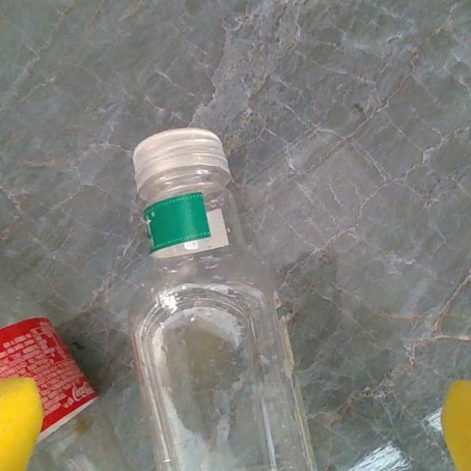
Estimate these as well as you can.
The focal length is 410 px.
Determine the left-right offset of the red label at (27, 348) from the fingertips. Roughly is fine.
left by 9 centimeters
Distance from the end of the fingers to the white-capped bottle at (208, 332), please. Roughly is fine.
5 centimeters
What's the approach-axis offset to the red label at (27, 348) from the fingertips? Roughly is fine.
7 centimeters
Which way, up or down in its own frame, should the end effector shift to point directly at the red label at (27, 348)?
down
